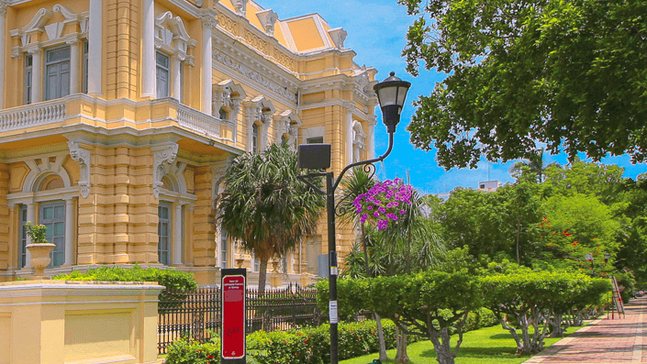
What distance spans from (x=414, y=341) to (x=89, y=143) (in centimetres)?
1199

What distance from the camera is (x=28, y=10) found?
25.5 metres

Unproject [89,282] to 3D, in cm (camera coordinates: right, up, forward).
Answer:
(-359, -155, 1162)

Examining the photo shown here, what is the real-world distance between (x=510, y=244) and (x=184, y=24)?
19890 mm

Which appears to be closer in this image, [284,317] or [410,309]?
[410,309]

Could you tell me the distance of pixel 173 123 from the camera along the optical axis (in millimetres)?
22795

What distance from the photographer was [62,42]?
81.1 ft

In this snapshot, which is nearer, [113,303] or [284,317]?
[113,303]

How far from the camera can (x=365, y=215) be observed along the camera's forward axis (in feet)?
62.0

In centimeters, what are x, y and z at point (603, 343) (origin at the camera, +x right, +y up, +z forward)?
(893, -516, 2332)

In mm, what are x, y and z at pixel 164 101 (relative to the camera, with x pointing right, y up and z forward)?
(-4904, 2505, 23124)

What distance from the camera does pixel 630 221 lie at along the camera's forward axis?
47948 mm

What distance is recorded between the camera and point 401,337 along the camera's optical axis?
1735 cm

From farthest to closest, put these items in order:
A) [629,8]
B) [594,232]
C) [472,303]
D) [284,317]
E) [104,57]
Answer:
[594,232] > [104,57] > [284,317] > [472,303] > [629,8]

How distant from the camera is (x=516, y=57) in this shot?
12717mm

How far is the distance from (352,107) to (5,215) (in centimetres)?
1906

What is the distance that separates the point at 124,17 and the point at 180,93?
3750 mm

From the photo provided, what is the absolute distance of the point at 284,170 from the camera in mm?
23666

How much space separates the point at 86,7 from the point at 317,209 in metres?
9.98

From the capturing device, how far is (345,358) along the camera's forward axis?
19.4 m

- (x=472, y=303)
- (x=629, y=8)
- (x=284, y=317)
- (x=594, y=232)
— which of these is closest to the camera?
(x=629, y=8)

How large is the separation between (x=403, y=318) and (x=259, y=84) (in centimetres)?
2250

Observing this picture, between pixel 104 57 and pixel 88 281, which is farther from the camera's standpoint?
pixel 104 57
